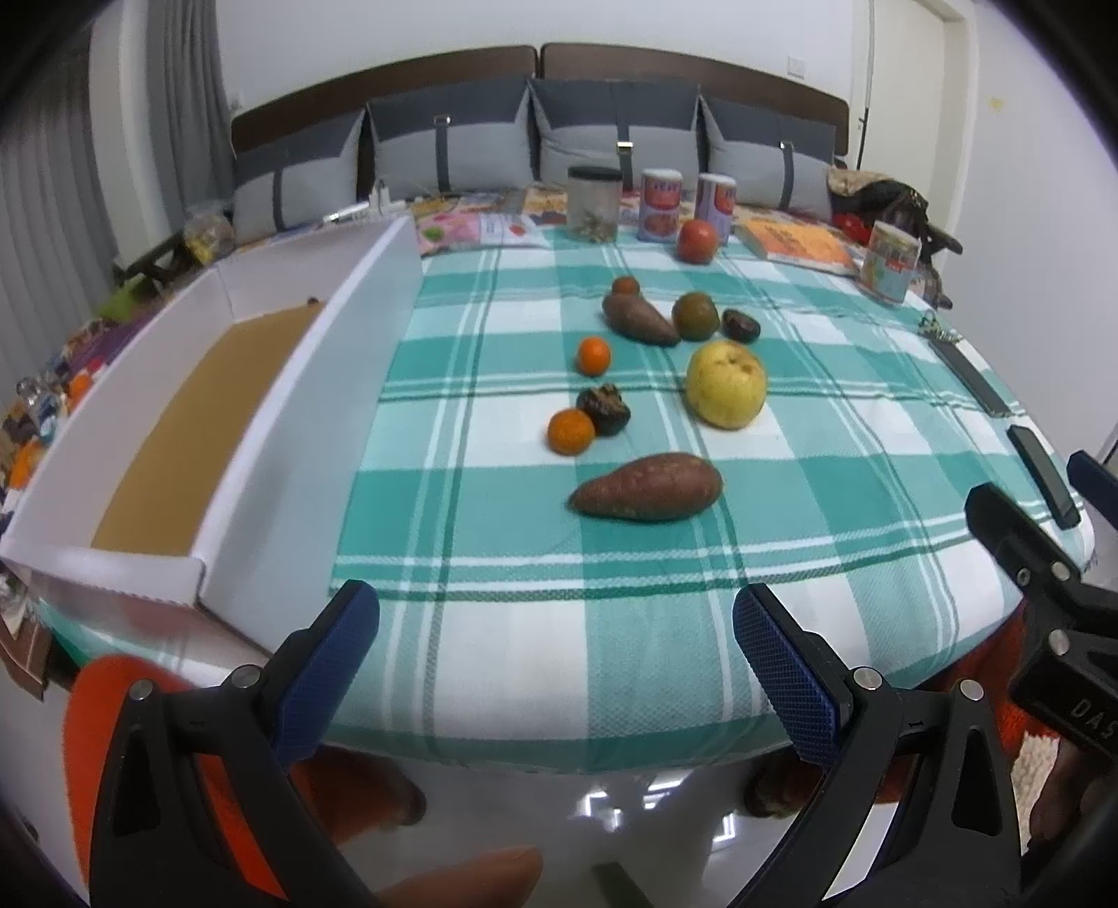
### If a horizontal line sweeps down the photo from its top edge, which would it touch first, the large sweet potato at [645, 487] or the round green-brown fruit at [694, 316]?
The round green-brown fruit.

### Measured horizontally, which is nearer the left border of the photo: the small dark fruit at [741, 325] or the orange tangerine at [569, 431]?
The orange tangerine.

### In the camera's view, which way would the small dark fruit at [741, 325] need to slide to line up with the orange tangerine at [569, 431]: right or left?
Left.

